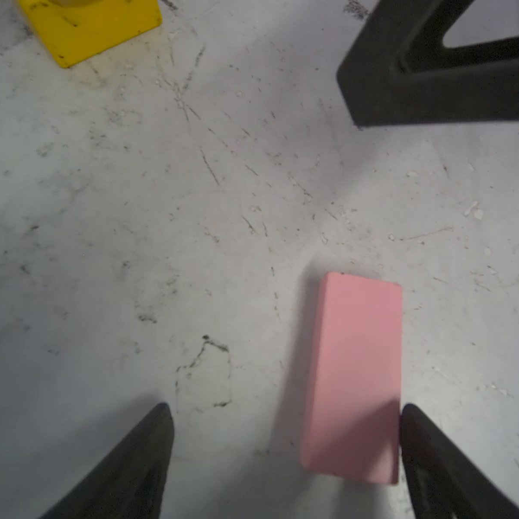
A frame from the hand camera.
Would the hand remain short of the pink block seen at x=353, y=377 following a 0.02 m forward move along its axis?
No.
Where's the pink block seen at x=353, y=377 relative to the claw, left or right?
Right.
